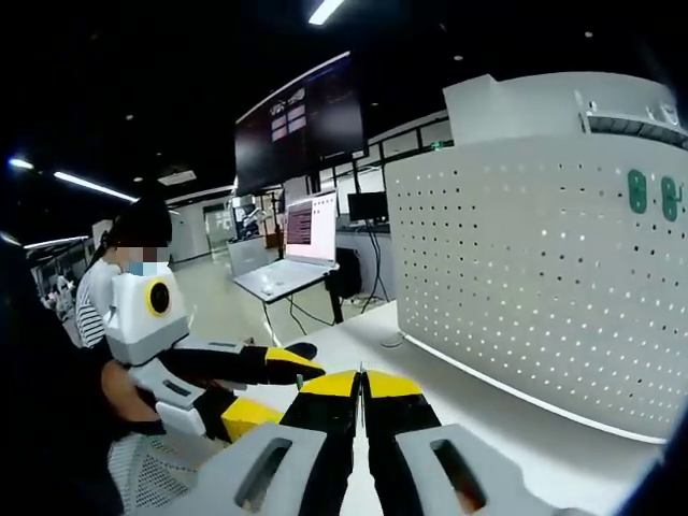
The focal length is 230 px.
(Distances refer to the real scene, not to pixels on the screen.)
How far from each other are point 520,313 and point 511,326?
1.07 inches

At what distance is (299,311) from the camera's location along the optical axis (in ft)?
8.32

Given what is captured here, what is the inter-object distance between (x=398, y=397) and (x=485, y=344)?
307 mm

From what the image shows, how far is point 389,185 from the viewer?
1.376 ft

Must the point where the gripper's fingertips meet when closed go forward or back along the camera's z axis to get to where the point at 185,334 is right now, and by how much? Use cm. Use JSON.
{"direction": "forward", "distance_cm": 2.7}

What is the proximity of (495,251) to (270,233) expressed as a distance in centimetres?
469.8

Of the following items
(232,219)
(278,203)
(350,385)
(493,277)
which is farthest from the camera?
(232,219)

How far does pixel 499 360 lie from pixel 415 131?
4.17 meters

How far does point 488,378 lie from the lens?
30.6 centimetres

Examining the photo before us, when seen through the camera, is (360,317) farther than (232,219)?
No

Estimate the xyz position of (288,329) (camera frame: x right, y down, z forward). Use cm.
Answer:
(-68.3, 65.5, 213.6)

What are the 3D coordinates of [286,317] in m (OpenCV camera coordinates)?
(-0.784, 0.598, 2.397)

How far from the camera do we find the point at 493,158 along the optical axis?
23.0 centimetres

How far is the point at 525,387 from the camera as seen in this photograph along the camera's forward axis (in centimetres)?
24.1

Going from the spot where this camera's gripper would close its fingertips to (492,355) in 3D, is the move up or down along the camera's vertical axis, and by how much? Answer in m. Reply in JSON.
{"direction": "down", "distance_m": 0.090}

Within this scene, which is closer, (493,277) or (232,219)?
(493,277)

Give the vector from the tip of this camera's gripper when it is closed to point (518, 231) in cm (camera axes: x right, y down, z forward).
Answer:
(19.0, -9.5, 10.2)

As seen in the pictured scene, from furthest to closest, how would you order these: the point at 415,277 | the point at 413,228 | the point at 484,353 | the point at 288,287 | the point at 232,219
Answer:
the point at 232,219 → the point at 288,287 → the point at 415,277 → the point at 413,228 → the point at 484,353

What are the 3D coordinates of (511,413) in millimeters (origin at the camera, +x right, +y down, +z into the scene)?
(230, 223, 226)

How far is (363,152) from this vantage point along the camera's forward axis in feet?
1.68

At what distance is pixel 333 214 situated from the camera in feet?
2.27

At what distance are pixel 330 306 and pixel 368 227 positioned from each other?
1028mm

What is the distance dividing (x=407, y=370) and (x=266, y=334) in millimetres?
2062

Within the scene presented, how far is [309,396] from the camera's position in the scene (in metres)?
0.07

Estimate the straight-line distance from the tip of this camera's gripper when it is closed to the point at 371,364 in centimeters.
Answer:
32.1

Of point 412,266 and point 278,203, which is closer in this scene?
point 412,266

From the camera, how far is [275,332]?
2.11m
